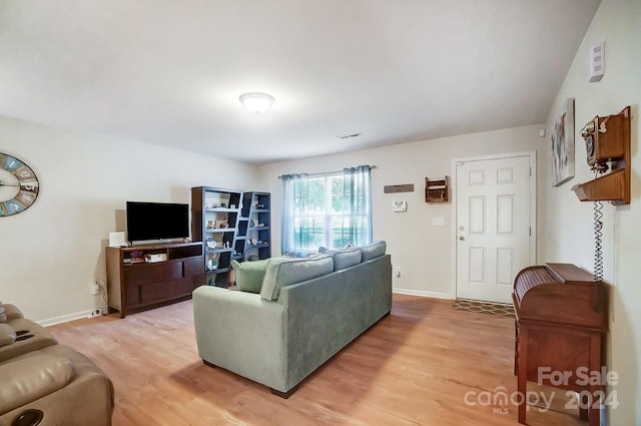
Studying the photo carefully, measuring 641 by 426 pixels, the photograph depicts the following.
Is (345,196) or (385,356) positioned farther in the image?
(345,196)

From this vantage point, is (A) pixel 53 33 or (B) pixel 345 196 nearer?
(A) pixel 53 33

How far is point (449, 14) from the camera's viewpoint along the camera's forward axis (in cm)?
166

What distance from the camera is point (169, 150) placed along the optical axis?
465cm

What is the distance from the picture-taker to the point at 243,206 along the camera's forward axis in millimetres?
5691

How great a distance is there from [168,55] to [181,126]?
1.70 metres

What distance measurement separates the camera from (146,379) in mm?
2203

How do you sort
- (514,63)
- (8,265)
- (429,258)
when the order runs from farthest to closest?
(429,258), (8,265), (514,63)

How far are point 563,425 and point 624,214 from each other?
127 cm

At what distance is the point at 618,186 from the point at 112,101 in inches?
149

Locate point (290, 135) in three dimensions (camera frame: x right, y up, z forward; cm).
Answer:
(-42, 109, 409)

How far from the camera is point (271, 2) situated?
61.5 inches

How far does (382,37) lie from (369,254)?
2.11 meters

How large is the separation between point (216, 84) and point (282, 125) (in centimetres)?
123

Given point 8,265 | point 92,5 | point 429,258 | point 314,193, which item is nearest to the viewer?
point 92,5

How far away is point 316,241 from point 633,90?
4591 mm

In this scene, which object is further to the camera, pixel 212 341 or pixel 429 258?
pixel 429 258

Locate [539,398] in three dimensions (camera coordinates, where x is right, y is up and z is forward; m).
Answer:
(1.48, -1.25, 1.95)

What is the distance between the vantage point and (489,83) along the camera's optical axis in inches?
100

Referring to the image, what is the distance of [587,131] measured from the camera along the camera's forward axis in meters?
1.44

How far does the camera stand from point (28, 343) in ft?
5.16

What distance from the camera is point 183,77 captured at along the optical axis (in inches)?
92.9

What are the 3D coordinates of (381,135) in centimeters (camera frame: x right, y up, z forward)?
(87, 110, 413)
